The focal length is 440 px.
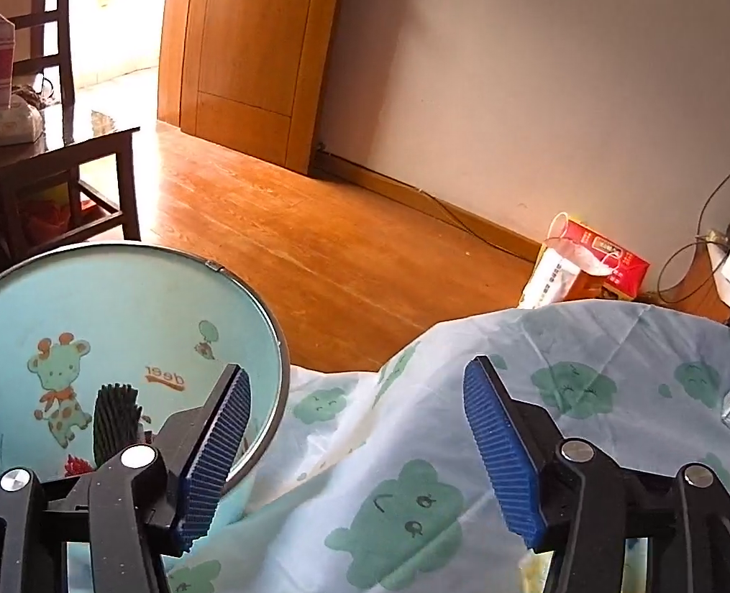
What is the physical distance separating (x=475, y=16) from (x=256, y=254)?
3.742 ft

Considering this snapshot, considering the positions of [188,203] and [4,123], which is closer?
[4,123]

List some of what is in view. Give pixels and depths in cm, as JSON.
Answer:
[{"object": "worktop", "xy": [430, 512], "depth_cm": 17.8}]

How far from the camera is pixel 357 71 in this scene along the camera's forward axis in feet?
5.355

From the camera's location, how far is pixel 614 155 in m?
1.344

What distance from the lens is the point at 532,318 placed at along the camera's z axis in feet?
0.995

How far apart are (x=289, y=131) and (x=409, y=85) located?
0.547 m

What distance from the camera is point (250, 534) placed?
7.67 inches

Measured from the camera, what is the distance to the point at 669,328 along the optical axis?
13.15 inches

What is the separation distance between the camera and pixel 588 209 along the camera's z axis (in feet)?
4.872

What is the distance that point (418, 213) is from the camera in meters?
1.779

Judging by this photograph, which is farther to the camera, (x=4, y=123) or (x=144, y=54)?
(x=144, y=54)

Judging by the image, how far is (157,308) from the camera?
0.322 metres

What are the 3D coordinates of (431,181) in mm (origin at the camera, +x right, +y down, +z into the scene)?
(271, -459, 1732)

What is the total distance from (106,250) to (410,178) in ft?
5.239

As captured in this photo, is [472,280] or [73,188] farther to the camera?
[472,280]

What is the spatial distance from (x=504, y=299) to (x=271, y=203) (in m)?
0.915

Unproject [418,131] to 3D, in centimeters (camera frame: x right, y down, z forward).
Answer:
(21.5, -64.5, 165.2)
